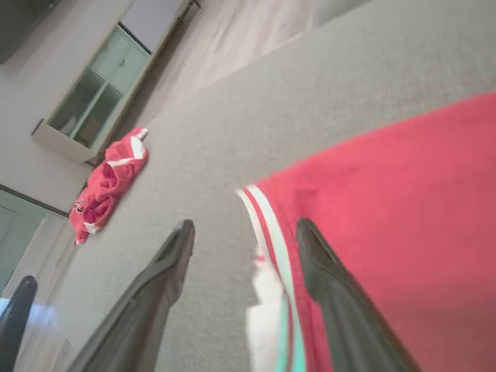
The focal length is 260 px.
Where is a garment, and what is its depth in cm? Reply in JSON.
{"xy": [115, 172], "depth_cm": 42.9}
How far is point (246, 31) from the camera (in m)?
1.465
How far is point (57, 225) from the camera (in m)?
2.137
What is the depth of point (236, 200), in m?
0.235
